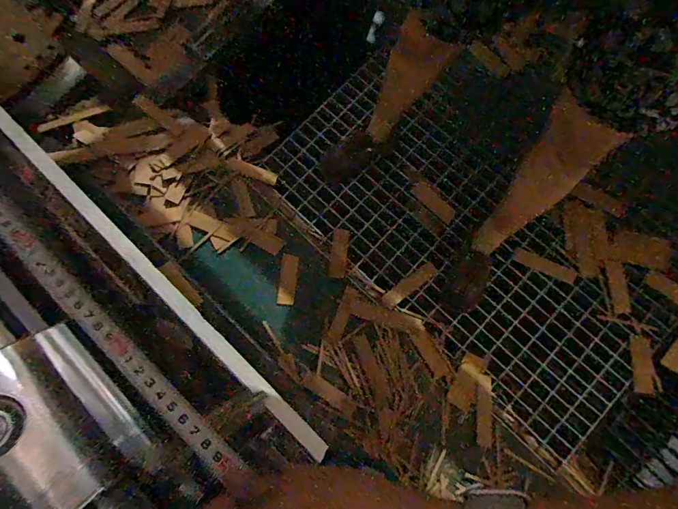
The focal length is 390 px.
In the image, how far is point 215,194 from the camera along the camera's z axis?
1.104m

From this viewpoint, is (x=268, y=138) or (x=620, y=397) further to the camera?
(x=268, y=138)

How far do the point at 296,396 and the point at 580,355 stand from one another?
708 mm

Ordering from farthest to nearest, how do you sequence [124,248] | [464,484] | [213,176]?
1. [213,176]
2. [124,248]
3. [464,484]

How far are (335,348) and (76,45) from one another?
1.037 meters

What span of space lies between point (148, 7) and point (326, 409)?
1250 mm

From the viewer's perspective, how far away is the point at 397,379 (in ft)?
3.213

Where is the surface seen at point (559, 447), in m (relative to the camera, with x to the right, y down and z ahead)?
(0.511, 0.446, 0.913)

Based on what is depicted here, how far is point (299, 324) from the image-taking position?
1.007 m

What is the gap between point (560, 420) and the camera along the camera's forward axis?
0.939 meters

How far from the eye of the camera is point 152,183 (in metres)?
1.085

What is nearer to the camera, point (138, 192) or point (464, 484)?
point (464, 484)

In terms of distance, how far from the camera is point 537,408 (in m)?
0.961

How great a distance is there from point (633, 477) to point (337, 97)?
1151mm

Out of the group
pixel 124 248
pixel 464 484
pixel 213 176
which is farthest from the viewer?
pixel 213 176

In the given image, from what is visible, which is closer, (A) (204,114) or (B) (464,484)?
(B) (464,484)

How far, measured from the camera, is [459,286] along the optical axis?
3.306 ft

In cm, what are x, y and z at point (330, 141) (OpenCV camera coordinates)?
(-2.4, -31.8, 111.0)

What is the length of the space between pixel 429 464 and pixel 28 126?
1.229 metres

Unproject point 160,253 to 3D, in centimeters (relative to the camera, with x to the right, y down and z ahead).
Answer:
(-46.9, -0.3, 103.8)

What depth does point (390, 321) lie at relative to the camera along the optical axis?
1.009 m

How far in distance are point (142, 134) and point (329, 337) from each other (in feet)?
2.477

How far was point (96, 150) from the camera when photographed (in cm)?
100.7
